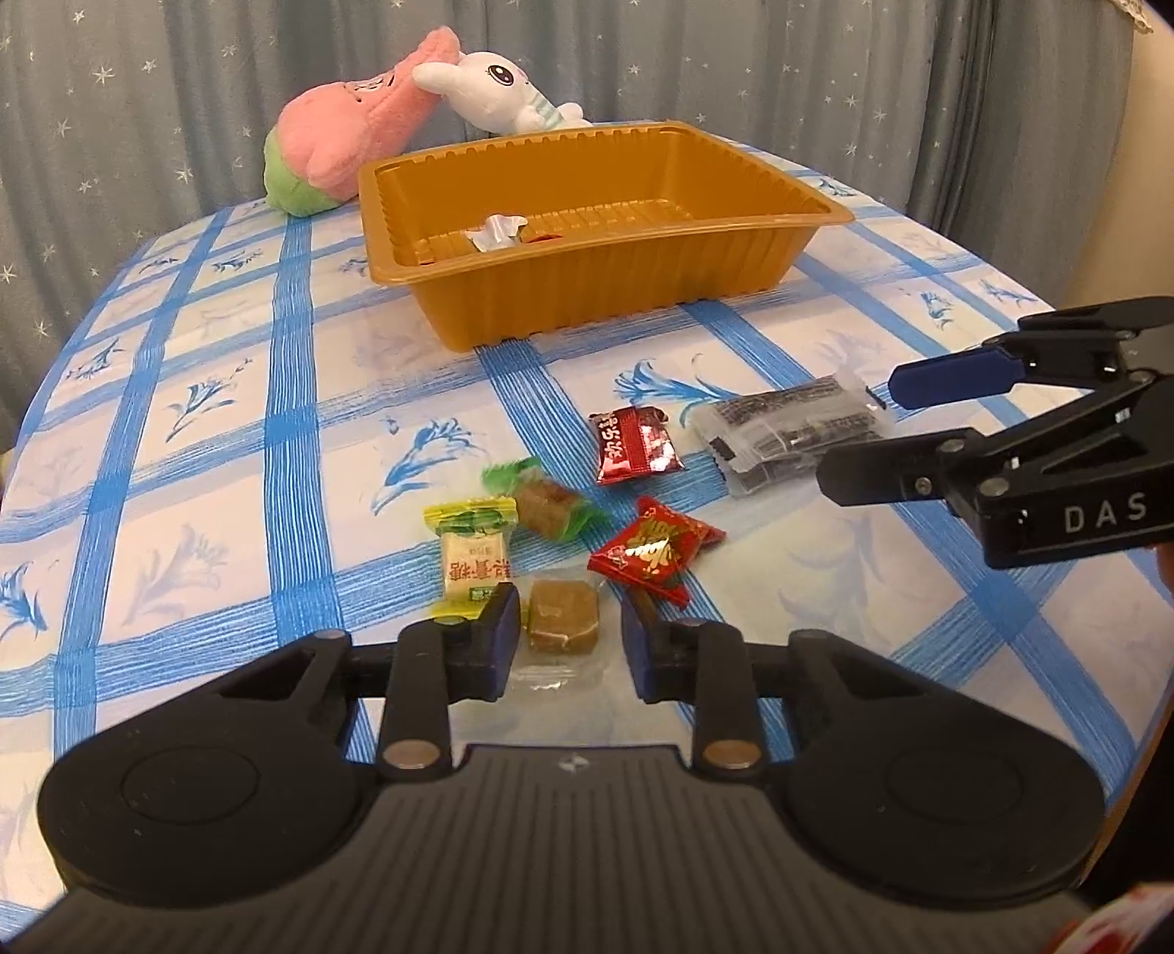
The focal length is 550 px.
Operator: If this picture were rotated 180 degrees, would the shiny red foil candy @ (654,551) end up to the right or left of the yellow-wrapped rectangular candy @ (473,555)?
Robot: left
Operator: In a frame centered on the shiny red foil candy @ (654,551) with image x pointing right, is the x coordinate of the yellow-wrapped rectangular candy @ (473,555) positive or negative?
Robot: negative
